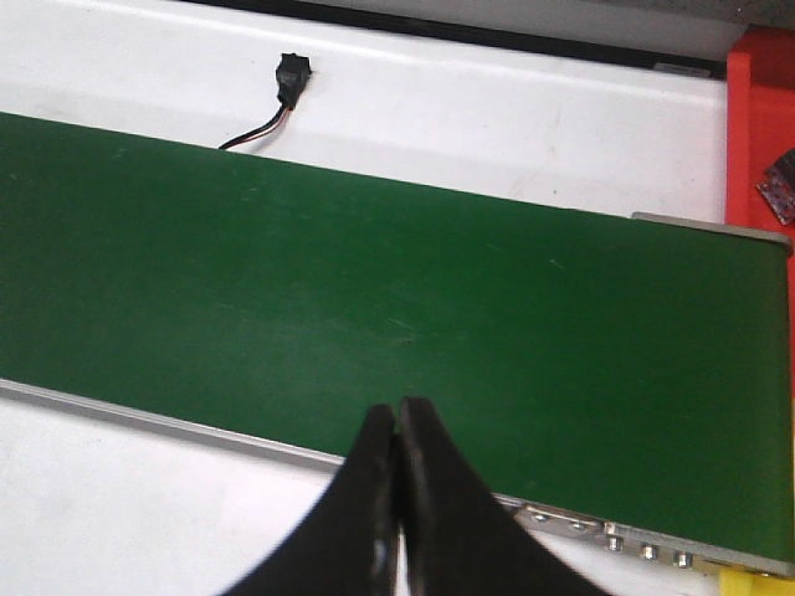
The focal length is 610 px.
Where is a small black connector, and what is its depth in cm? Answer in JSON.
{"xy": [293, 71], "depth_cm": 43.9}
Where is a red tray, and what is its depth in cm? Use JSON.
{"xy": [763, 56], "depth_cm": 40.7}
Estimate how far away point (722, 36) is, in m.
0.410
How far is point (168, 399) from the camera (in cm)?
28.4
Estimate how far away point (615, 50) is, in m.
0.448
